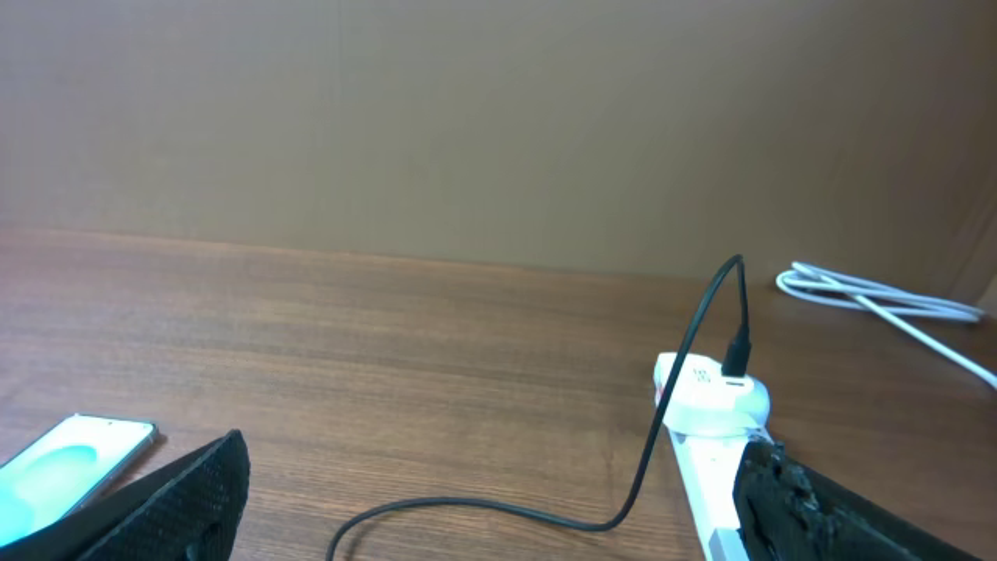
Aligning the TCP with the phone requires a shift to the left.
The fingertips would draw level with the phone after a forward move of 0.169 m.
